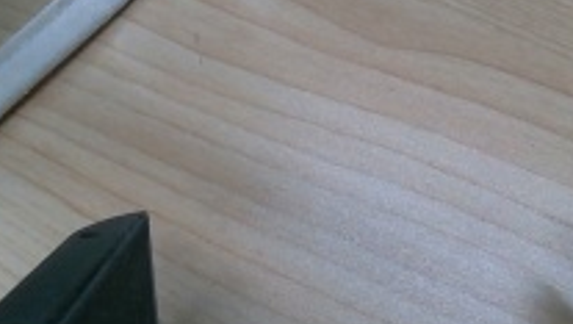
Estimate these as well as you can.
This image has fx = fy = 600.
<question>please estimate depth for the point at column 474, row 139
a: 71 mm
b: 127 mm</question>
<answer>b</answer>
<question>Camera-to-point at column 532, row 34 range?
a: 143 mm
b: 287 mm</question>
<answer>a</answer>
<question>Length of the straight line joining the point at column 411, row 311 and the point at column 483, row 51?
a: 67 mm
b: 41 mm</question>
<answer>a</answer>
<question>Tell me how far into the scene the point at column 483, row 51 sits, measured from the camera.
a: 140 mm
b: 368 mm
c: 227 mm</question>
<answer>a</answer>
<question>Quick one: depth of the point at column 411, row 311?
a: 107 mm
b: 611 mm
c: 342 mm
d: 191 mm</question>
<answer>a</answer>
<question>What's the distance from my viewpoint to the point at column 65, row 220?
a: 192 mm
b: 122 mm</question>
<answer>b</answer>
